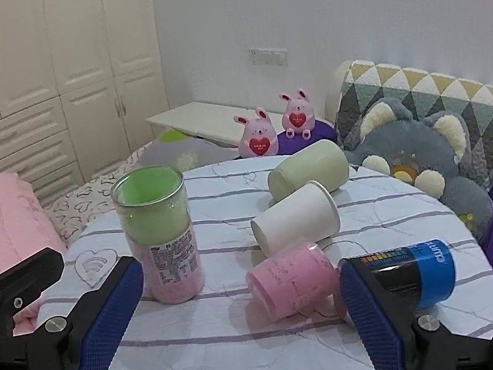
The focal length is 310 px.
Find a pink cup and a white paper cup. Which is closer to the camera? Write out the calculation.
Pink cup: pixel (291, 280), depth ≈ 26.2 cm
White paper cup: pixel (308, 214), depth ≈ 34.2 cm
Depths: 26.2 < 34.2
Closer to the camera: pink cup
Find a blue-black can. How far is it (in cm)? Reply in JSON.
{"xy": [419, 273], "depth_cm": 23.6}
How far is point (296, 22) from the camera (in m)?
1.304
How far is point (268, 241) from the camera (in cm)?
33.2
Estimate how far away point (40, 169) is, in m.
1.648
